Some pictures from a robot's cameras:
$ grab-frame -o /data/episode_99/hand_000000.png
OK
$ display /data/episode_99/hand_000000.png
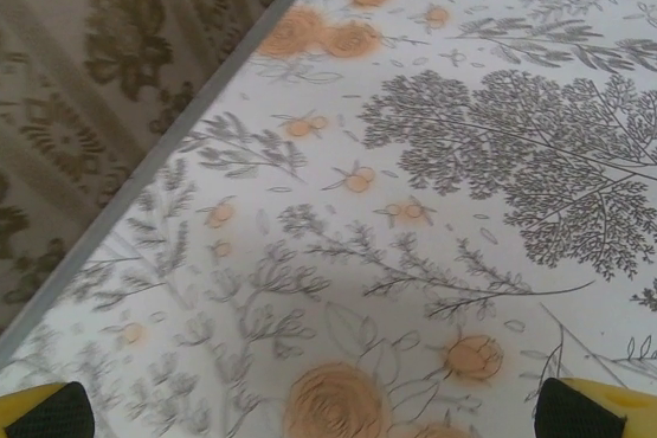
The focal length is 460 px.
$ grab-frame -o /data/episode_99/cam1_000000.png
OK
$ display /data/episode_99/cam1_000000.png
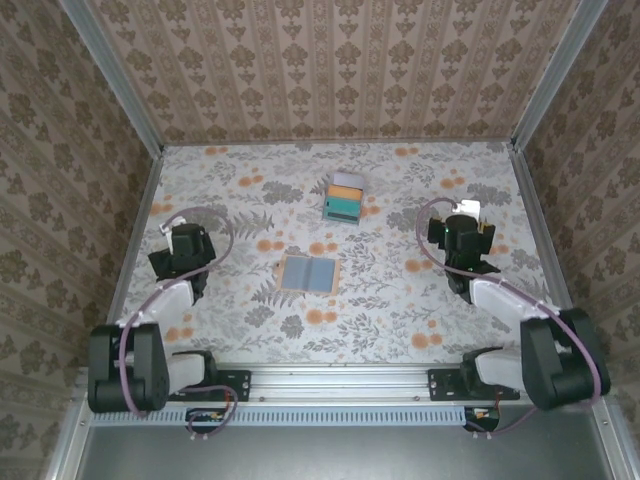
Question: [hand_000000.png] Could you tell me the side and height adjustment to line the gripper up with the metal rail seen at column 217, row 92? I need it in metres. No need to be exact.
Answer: left by 0.05 m, up by 0.03 m

